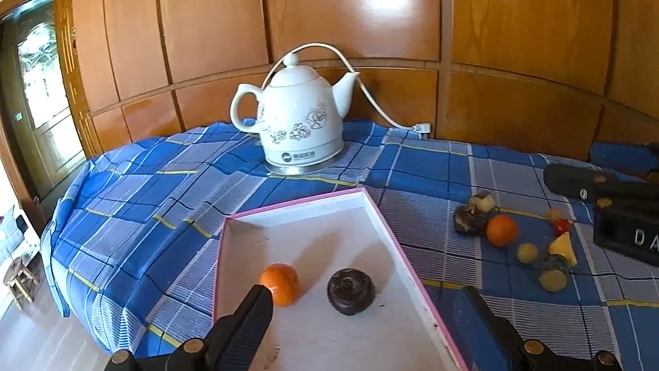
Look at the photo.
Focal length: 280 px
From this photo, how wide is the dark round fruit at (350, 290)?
Around 4.2 cm across.
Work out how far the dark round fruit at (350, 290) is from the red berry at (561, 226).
Straight line: 30.1 cm.
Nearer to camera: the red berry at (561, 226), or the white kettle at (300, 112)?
The red berry.
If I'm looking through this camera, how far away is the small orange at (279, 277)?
Close to 24.1 cm.
